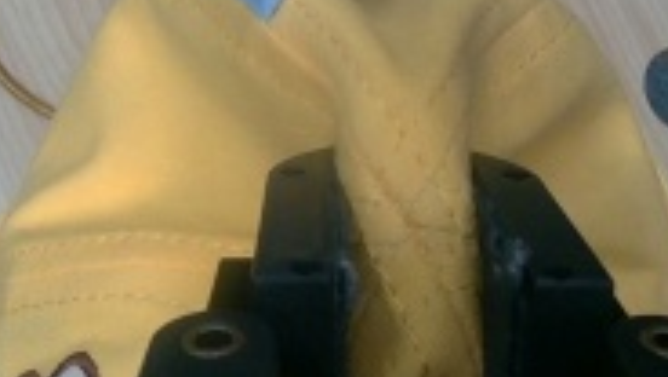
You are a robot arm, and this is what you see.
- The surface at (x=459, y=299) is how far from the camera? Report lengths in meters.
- 0.095 m or so.
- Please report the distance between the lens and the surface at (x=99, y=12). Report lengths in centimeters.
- About 37.3 cm from the camera.
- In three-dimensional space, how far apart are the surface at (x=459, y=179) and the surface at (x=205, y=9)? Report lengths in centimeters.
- Approximately 5.7 cm.
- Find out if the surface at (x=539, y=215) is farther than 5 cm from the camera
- yes
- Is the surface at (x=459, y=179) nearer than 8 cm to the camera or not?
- no
